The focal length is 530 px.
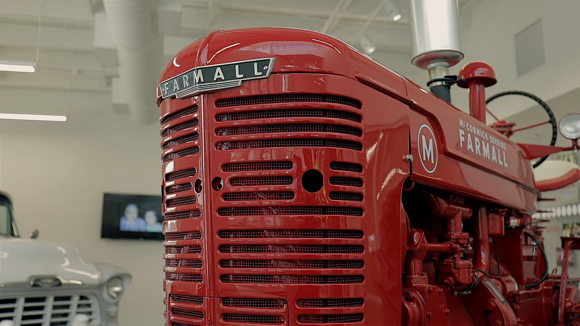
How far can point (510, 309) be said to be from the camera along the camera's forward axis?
8.98 ft

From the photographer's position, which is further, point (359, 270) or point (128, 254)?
point (128, 254)

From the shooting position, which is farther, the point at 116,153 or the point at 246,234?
the point at 116,153

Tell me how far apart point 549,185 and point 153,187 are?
7.96m

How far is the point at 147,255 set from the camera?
399 inches

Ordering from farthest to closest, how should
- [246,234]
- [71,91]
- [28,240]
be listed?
[71,91] → [28,240] → [246,234]

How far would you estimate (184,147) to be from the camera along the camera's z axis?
195 cm

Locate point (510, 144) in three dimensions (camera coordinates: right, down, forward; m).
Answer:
(1.37, -0.12, 3.29)

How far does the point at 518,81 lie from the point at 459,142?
626 centimetres

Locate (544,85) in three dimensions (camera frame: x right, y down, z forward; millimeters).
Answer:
(3565, -1090, 7414)

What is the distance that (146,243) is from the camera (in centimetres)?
1020

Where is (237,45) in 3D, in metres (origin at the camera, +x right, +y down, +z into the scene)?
(-0.19, -0.42, 1.88)

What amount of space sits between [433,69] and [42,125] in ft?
29.8

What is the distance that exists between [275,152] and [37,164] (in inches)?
375

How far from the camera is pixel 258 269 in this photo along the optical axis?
1740mm

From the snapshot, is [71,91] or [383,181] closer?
[383,181]

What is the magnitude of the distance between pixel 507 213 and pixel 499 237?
410mm

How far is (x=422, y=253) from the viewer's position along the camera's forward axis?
2.14 metres

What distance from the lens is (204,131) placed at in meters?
1.86

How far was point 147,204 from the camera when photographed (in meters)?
10.3

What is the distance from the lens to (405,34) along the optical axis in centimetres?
954

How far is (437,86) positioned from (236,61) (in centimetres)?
163

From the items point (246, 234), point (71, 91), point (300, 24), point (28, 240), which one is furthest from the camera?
point (71, 91)
